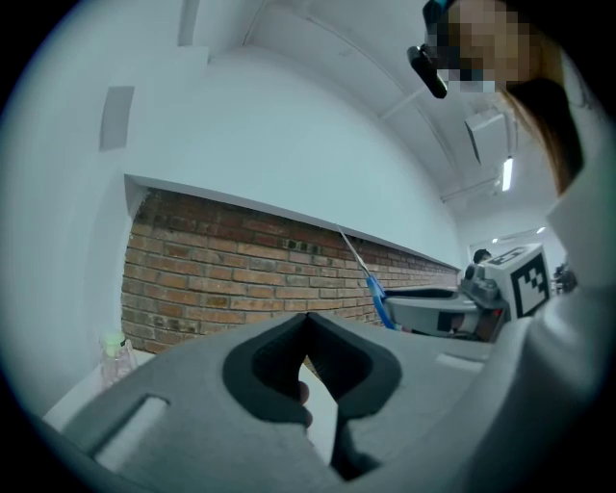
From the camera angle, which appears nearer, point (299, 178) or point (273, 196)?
point (273, 196)

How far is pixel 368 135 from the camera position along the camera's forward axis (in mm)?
1129

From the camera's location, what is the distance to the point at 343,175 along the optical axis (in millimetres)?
796

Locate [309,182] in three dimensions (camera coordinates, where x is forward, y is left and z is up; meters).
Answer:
(0.655, -0.005, 0.295)

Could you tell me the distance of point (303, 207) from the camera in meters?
0.616

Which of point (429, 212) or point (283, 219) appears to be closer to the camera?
point (283, 219)

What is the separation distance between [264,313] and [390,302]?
0.583 meters

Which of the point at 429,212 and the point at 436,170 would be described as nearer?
the point at 429,212

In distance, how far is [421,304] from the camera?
4.86 inches

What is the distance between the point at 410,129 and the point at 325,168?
2.188 meters

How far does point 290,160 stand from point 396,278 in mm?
1262

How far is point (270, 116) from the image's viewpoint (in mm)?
606

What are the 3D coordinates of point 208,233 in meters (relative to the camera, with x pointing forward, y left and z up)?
(0.538, 0.418, 0.047)

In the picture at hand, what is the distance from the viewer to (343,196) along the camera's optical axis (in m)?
0.759

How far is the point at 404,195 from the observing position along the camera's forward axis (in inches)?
49.44

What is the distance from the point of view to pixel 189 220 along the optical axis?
0.502 metres

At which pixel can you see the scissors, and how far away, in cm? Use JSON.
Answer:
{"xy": [376, 293], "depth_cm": 17.1}

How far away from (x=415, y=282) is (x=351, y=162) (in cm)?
146.9
